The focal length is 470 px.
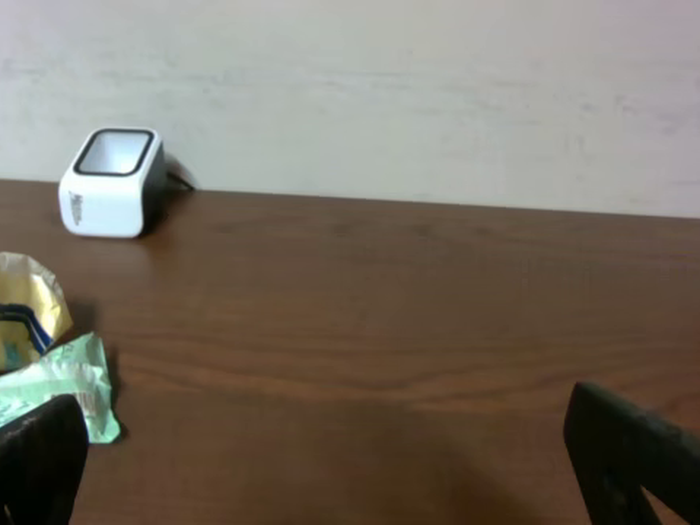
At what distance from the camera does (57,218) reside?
51.5 centimetres

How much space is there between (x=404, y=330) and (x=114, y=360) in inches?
8.71

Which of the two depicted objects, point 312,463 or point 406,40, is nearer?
point 312,463

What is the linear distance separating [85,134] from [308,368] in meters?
0.448

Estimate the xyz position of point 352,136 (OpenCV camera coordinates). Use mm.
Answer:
(2, -151, 566)

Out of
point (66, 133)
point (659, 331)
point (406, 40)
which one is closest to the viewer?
point (659, 331)

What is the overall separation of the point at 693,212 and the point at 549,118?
0.227m

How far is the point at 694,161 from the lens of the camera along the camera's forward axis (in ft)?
1.892

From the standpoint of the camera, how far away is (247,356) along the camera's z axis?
1.134 feet

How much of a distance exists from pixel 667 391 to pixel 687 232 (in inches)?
12.28

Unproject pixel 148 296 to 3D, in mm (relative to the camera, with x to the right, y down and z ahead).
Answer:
(-176, 30, 400)

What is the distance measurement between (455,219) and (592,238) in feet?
0.493

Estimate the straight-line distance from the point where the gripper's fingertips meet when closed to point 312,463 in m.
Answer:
0.198

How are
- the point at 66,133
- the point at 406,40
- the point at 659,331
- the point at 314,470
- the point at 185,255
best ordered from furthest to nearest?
the point at 66,133 > the point at 406,40 > the point at 185,255 > the point at 659,331 > the point at 314,470

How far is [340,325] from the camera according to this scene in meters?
0.384

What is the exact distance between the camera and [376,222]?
1.807ft

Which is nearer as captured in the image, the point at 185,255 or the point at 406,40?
the point at 185,255

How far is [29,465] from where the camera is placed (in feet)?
0.238

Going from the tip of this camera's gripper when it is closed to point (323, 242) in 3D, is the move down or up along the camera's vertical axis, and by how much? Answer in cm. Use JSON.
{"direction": "up", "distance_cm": 5.5}

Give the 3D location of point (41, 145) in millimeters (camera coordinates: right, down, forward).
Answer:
(-397, -151, 577)

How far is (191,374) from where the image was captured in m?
0.326

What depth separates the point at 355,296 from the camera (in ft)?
1.378

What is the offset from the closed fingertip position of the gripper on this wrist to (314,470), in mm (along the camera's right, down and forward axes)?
(-13, 84, 175)

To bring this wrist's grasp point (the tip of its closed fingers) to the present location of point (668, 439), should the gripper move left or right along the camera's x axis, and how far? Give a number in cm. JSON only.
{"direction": "right", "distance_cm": 5.5}

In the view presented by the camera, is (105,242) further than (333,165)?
No

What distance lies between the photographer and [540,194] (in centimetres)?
60.0

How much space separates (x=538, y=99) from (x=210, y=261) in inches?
15.82
